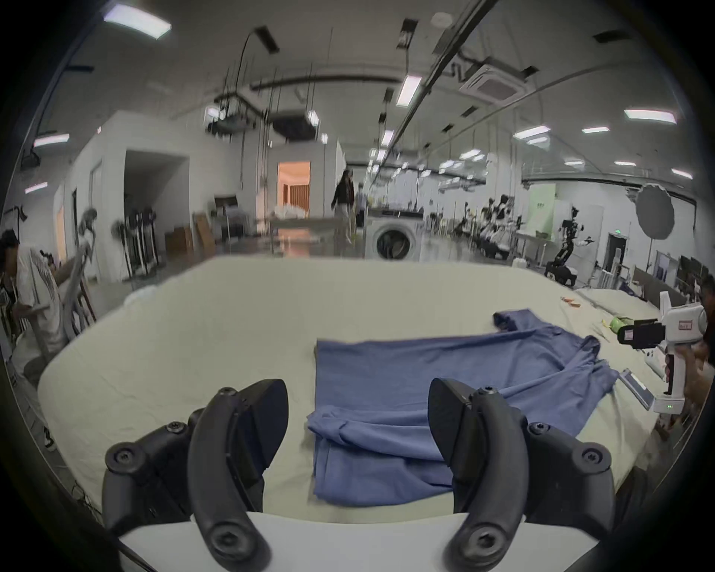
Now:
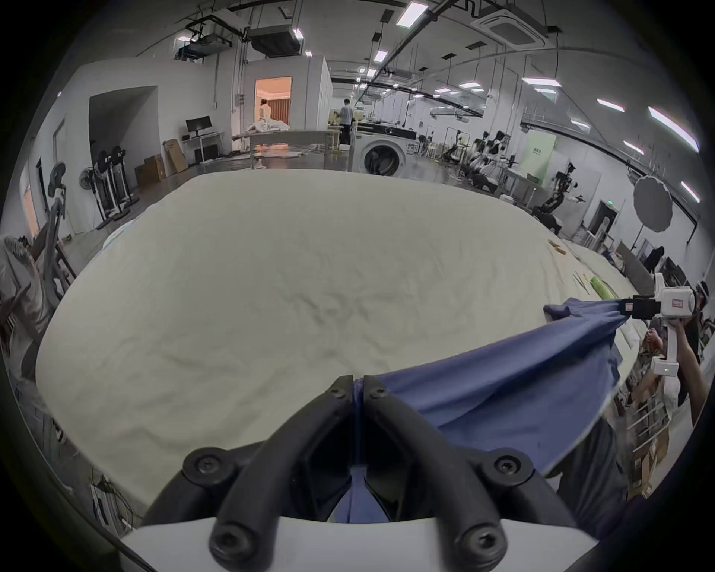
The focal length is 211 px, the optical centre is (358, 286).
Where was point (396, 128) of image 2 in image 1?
[406, 209]
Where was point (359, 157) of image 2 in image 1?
[371, 242]
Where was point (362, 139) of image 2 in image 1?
[373, 224]
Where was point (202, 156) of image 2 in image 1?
[228, 234]
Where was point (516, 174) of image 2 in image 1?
[525, 234]
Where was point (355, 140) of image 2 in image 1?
[367, 225]
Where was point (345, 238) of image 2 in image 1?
[342, 327]
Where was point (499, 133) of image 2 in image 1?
[503, 197]
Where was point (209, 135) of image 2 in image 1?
[235, 214]
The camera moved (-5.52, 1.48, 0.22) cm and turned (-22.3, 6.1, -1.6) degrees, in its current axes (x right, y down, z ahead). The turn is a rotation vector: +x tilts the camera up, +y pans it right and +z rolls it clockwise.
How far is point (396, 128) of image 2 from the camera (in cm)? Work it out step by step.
In image 1: (406, 209)
Lens distortion: too large to triangulate
Depth by eye ≈ 159.3 cm
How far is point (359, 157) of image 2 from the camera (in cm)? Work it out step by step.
In image 1: (371, 242)
Lens distortion: too large to triangulate
Depth by eye ≈ 178.5 cm
